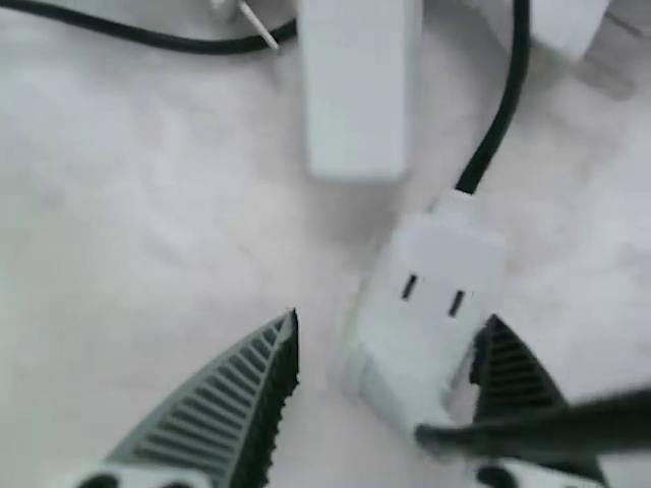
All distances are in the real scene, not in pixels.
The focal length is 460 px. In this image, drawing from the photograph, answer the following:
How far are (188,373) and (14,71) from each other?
0.098 meters

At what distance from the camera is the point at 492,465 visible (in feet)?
0.248

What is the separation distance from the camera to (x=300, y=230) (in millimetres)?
128

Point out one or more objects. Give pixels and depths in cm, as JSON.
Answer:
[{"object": "bare prong", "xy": [255, 24], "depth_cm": 11.2}, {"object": "white outlet socket", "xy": [427, 306], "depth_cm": 11.1}]

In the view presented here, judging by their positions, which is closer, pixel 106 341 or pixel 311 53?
pixel 311 53

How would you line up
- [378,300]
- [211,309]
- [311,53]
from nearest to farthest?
1. [311,53]
2. [378,300]
3. [211,309]

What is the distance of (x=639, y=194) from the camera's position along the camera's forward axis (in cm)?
12.0

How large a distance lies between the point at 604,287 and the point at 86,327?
15.0 centimetres

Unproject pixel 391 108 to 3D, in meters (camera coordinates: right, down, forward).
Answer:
(0.014, -0.028, 0.096)

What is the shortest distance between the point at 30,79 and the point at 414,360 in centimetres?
12.5

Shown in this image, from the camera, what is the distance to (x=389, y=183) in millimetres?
124

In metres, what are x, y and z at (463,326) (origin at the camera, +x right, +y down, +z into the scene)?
(0.033, 0.020, 0.110)

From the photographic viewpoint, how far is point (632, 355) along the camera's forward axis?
13.0 centimetres

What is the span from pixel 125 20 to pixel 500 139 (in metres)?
0.101

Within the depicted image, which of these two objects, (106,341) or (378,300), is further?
(106,341)

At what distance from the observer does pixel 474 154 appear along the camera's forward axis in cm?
11.9

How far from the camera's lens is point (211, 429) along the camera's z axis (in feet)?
0.284

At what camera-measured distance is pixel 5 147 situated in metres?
0.129
